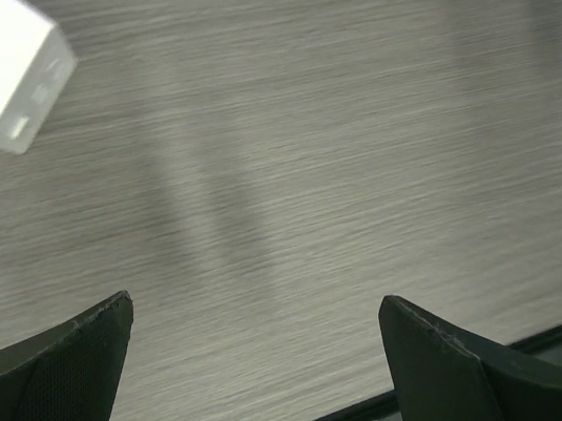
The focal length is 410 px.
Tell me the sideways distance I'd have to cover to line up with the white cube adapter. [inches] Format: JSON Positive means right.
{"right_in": -4.1}
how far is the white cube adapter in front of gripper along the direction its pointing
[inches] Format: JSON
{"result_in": 3.4}
